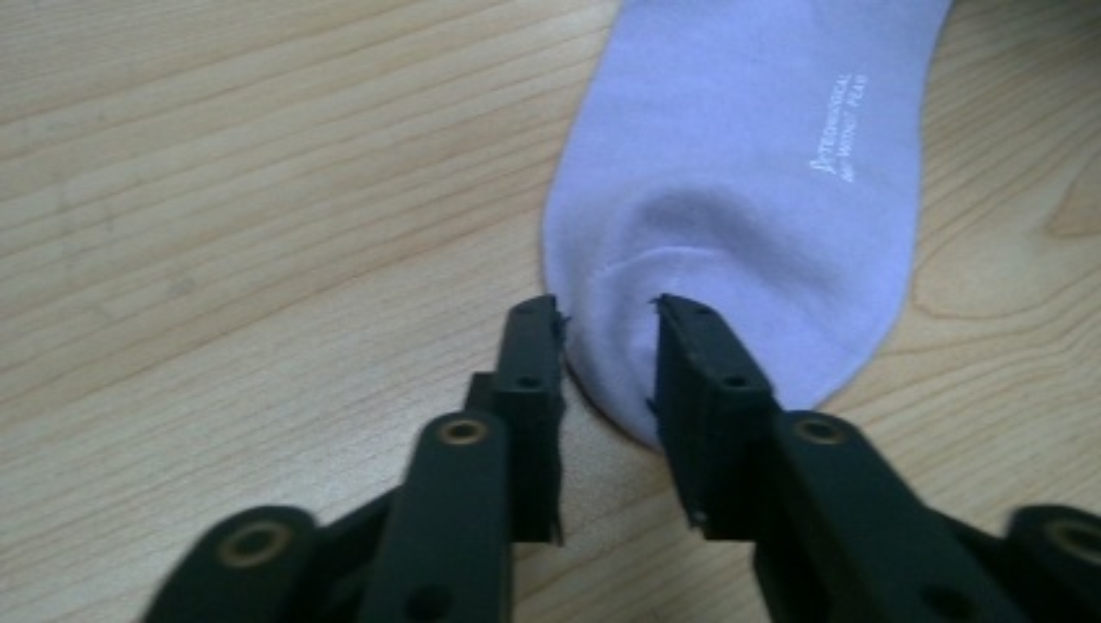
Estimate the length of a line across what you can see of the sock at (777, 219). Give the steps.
Real size ~ 8.3 cm
Endpoints: (554, 187), (911, 239)
Size in pixels = sqrt((911 - 554)**2 + (239 - 187)**2) = 361 px
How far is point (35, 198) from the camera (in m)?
0.127
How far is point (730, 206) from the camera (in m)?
0.107
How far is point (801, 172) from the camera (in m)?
0.131
